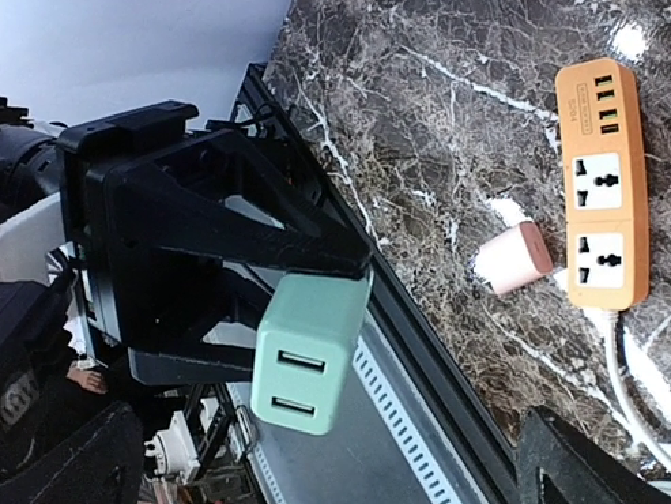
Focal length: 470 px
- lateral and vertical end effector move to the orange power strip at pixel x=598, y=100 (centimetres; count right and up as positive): 16.8, 3.3
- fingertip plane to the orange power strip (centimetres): 19.9
